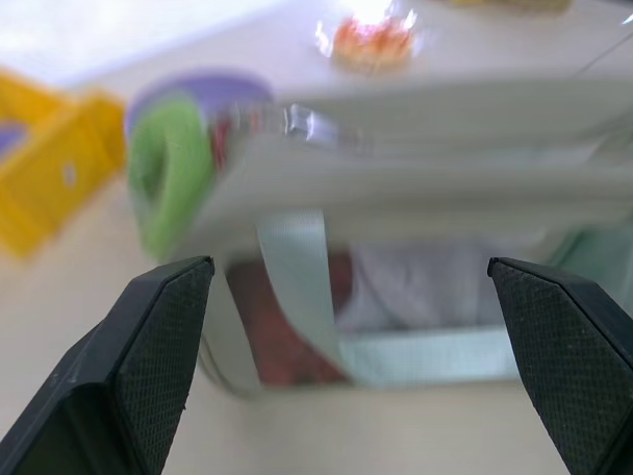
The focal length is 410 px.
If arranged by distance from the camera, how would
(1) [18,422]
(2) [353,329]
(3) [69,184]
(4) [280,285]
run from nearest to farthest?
(1) [18,422] → (4) [280,285] → (2) [353,329] → (3) [69,184]

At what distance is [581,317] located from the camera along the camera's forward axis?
0.069 metres

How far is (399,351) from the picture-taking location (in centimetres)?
22.6

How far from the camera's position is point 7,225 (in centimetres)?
30.6

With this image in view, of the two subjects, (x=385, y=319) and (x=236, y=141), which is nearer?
(x=236, y=141)

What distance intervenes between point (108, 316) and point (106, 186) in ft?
1.170

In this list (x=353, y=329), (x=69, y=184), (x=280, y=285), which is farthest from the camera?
(x=69, y=184)

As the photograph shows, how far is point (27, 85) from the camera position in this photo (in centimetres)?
36.3

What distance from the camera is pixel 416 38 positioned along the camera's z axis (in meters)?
0.559

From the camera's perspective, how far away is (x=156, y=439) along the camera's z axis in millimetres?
69

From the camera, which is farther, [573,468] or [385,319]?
[385,319]

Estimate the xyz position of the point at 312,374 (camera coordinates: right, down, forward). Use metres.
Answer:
(-0.002, 0.079, 0.236)

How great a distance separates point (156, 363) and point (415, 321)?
0.182 metres

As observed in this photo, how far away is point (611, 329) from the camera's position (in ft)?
0.212

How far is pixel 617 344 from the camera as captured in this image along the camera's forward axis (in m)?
0.062

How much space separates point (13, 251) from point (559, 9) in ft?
2.435

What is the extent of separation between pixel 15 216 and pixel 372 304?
10.98 inches

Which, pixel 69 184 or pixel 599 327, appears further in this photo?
pixel 69 184

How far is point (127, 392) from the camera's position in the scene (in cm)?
6.1

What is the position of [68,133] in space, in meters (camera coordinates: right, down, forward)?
(-0.201, -0.084, 0.330)

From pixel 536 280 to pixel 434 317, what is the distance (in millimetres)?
151

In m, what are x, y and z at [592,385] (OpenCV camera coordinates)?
(0.044, 0.024, 0.065)
